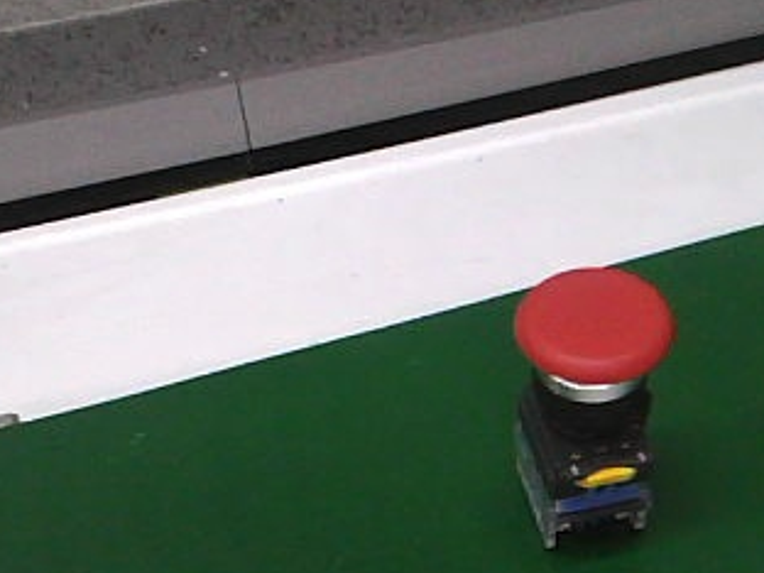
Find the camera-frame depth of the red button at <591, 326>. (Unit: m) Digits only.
0.280
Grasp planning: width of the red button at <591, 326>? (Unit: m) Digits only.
0.037
